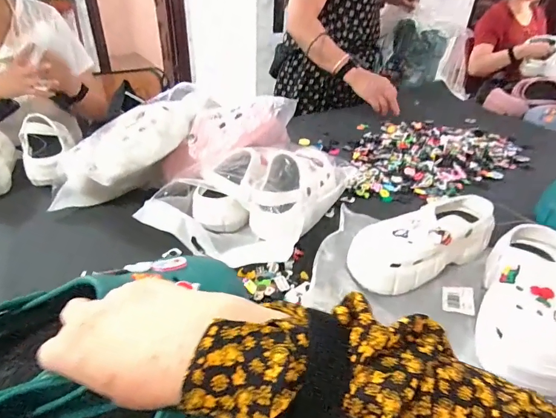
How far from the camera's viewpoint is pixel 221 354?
0.545 ft

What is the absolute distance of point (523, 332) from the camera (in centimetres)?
43.7

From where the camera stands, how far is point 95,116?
122.6 centimetres

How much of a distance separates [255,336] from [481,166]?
3.130ft

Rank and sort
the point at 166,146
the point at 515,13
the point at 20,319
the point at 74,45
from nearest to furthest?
the point at 20,319, the point at 166,146, the point at 74,45, the point at 515,13

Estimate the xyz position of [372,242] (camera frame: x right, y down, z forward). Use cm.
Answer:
(14.2, 5.1, 56.5)

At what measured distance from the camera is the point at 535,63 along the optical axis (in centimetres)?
203.1

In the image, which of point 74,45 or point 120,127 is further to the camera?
point 74,45

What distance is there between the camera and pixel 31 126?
78.5cm

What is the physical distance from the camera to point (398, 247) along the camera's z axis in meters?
0.541

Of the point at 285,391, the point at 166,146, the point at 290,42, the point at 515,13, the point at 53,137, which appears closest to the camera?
the point at 285,391

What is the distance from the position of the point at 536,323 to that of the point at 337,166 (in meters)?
0.444

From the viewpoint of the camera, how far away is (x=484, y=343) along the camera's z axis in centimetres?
46.3

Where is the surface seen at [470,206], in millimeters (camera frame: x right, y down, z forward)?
(326, -2, 644)

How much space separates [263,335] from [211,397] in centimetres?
3.7

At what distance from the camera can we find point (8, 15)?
918mm

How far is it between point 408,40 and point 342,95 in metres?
0.458

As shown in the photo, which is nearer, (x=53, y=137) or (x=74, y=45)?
(x=53, y=137)

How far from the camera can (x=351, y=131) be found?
1.319m

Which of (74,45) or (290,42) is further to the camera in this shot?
(290,42)

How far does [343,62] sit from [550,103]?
81.1 cm

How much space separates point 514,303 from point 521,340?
0.042 metres

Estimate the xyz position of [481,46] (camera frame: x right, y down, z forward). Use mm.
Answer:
(1207, -967, 2308)
